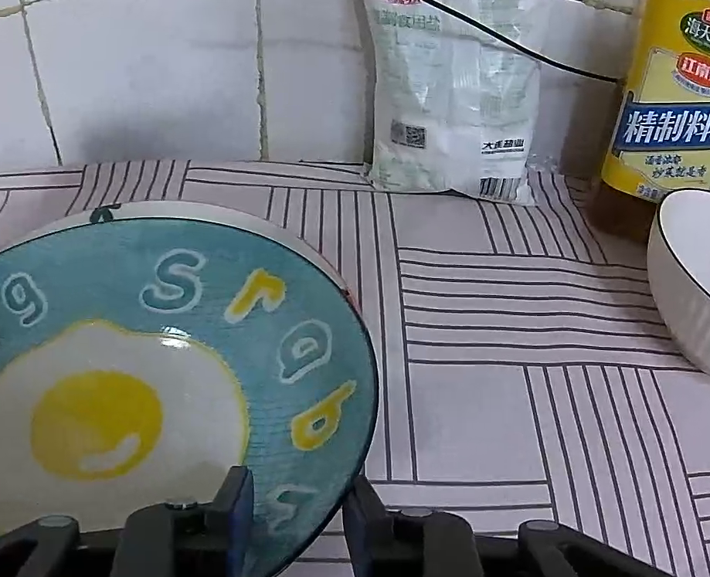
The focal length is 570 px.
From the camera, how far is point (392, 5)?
0.281 metres

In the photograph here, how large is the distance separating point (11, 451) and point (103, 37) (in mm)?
262

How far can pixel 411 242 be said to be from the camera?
320mm

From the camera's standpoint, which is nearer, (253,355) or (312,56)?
(253,355)

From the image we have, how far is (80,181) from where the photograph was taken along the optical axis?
350mm

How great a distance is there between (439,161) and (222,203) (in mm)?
131

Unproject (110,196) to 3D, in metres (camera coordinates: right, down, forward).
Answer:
(-0.154, -0.062, 0.339)

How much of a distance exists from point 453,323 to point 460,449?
70mm

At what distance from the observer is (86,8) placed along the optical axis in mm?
295

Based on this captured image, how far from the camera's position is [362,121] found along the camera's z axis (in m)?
0.369

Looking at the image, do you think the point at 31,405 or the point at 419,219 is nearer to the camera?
the point at 31,405

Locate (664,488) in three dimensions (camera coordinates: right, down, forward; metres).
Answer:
(0.142, 0.085, 0.221)

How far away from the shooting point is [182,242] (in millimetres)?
213

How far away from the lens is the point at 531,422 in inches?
9.56

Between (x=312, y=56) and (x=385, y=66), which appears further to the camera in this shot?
(x=312, y=56)

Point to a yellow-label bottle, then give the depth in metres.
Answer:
(681, 76), 0.262 metres

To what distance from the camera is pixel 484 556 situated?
0.085 meters

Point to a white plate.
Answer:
(148, 208)

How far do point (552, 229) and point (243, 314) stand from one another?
216mm
